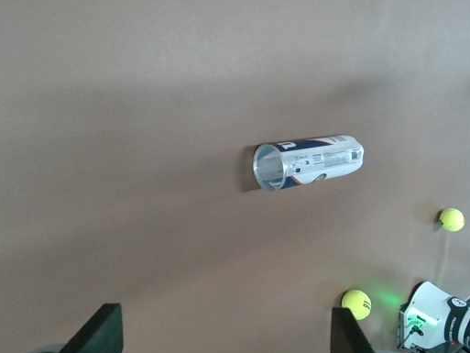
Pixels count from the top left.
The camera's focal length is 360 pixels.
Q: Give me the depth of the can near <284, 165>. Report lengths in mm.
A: 546 mm
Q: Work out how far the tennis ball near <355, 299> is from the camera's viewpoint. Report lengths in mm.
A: 825 mm
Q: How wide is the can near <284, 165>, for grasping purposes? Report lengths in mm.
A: 72 mm
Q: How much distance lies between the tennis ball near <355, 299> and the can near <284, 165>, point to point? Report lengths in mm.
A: 446 mm
